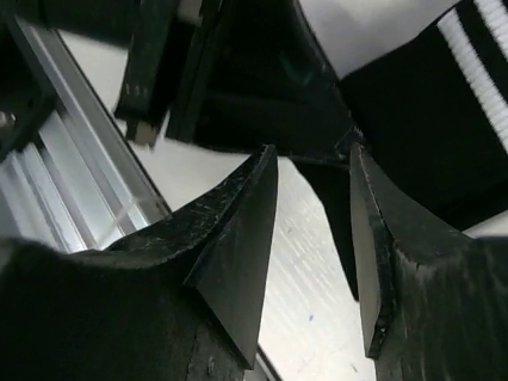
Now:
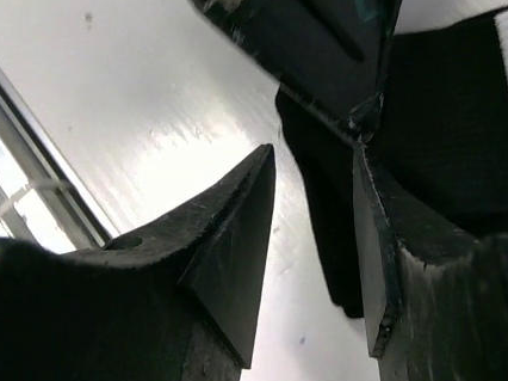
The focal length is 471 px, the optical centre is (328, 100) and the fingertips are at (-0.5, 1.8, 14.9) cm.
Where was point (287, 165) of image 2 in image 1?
[301, 187]
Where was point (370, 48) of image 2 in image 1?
[322, 99]
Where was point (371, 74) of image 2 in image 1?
[335, 116]
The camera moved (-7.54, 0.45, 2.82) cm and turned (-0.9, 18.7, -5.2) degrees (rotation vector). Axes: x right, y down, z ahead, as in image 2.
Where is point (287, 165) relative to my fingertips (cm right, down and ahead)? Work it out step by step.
Match in image 1: (301, 187)
Lens distortion: small
With the camera's turn undone = (301, 187) rotated by (0.9, -18.7, 5.2) degrees = (130, 176)
Disparity in x = 130 − 287 = -157 px
Pixels from centre = 130 − 328 = -198 px
Depth = (focal length × move right − pixels from centre × move ahead) / disparity = (471 × (-7.54) − (-198) × 2.82) / (-157) = (-3551.34 − (-558.36)) / (-157) = -2992.98 / (-157) = 19.1 cm
Right of the camera = (x − centre x) × depth / focal length = (287 − 328) × 19.1 / 471 = -1.7 cm
Down from the camera = (y − centre y) × depth / focal length = (165 − 100) × 19.1 / 471 = 2.6 cm
From the fingertips = (right, down, depth) − fingertips = (-1.7, 2.6, 19.1) − (-0.5, 1.8, 14.9) = (-1.2, 0.8, 4.2) cm
Between the fingers? no
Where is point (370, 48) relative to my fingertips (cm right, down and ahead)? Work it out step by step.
Match in image 1: (322, 99)
Lens distortion: small
With the camera's turn undone = (322, 99) rotated by (0.9, -18.7, 5.2) degrees = (163, 83)
Disparity in x = 163 − 370 = -207 px
Pixels from centre = 163 − 328 = -165 px
Depth = (focal length × move right − pixels from centre × move ahead) / disparity = (471 × (-7.54) − (-165) × 2.82) / (-207) = (-3551.34 − (-465.3)) / (-207) = -3086.04 / (-207) = 14.9 cm
Right of the camera = (x − centre x) × depth / focal length = (370 − 328) × 14.9 / 471 = 1.3 cm
Down from the camera = (y − centre y) × depth / focal length = (48 − 100) × 14.9 / 471 = -1.6 cm
From the fingertips = (right, down, depth) − fingertips = (1.3, -1.6, 14.9) − (-0.5, 1.8, 14.9) = (1.8, -3.4, 0.0) cm
Between the fingers? no
